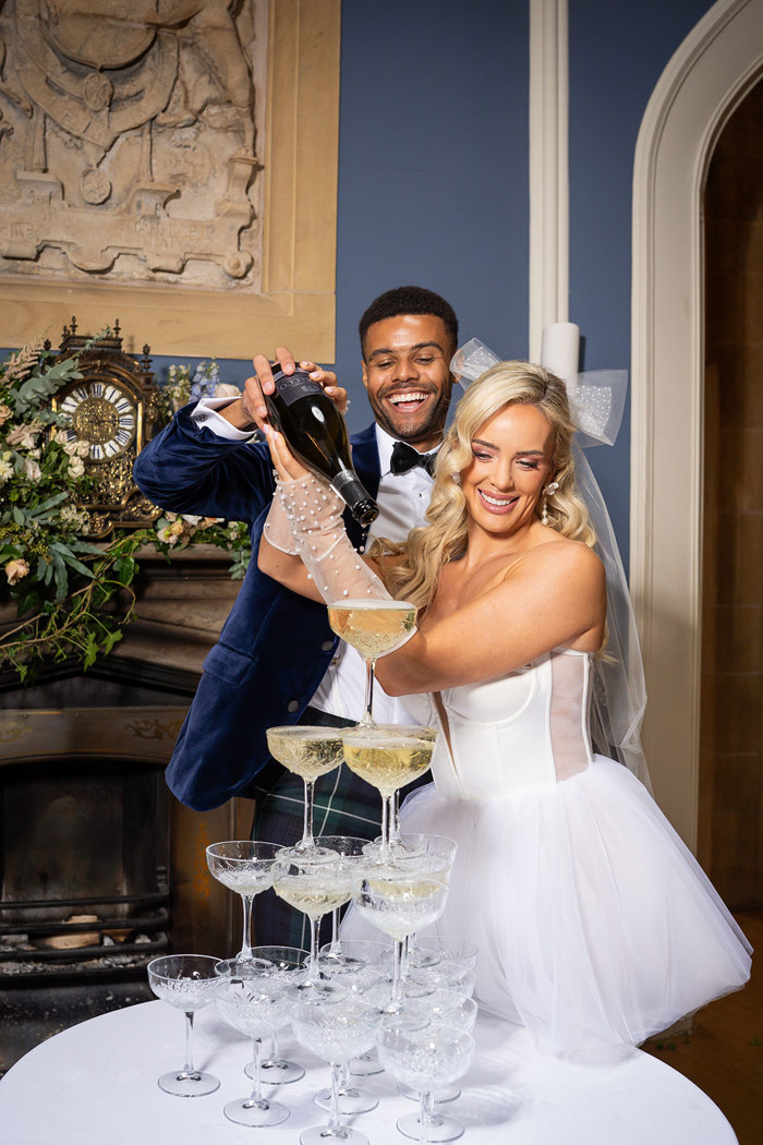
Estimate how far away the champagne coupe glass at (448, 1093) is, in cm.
111.5
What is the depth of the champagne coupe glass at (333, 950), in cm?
126.6
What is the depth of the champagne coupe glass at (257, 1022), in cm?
115.7
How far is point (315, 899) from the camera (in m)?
1.173
